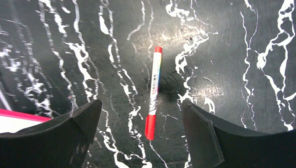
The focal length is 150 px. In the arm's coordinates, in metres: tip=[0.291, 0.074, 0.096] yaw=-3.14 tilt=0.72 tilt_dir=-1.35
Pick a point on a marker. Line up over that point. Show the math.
Marker: pixel (153, 91)
Where the gripper would land: (152, 88)
Gap right in the image ≈ 0.003 m
Gap up in the image ≈ -0.004 m
Image right, in the arm's axes = (cos(yaw), sin(yaw)) = (cos(-3.14), sin(-3.14)) = (-1.000, -0.002)
Image up, in the arm's axes = (-sin(yaw), cos(yaw)) = (0.002, -1.000)
Move = gap right * image right + gap up * image up = 0.003 * (-1.000, -0.002) + (-0.004) * (0.002, -1.000) = (-0.003, 0.004) m
Goal = tip + move = (0.291, 0.074) + (-0.003, 0.004) = (0.288, 0.078) m
Length of the move = sqrt((-0.003)^2 + 0.004^2) = 0.005 m
Lined up before the move (within 0.02 m)? 0.005 < 0.02, so yes
